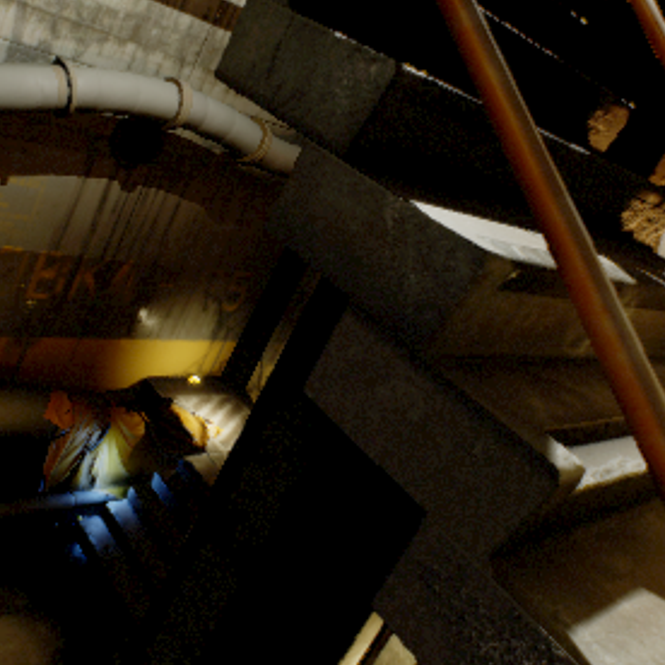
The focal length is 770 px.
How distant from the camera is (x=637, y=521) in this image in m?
2.02

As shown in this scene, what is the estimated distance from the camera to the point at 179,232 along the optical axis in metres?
11.7

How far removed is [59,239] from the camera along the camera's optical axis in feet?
33.6

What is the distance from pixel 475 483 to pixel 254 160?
908cm

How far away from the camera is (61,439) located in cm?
1078

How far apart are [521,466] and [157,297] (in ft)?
36.9

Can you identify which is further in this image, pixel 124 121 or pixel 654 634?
pixel 124 121

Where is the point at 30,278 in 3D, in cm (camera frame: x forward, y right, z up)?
(1030, -423, 79)

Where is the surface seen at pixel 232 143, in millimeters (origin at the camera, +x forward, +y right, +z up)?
(9742, -1332, 2500)

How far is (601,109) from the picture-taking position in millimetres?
3097

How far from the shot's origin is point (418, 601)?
1.56m

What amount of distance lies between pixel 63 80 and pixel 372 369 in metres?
7.27

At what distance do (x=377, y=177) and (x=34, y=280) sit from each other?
9686 mm

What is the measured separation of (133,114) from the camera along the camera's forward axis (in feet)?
27.9

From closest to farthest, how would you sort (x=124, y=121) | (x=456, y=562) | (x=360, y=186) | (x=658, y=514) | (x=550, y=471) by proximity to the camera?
(x=550, y=471)
(x=456, y=562)
(x=360, y=186)
(x=658, y=514)
(x=124, y=121)

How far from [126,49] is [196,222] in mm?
3205

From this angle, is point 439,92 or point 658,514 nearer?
point 439,92

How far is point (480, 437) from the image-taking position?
1482mm

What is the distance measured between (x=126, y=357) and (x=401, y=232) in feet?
37.7

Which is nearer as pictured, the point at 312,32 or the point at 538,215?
the point at 538,215

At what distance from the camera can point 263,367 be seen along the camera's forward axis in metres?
14.1

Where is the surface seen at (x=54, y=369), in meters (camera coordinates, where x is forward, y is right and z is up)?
(11.60, -4.32, -0.53)

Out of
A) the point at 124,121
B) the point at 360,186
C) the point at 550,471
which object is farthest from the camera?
the point at 124,121
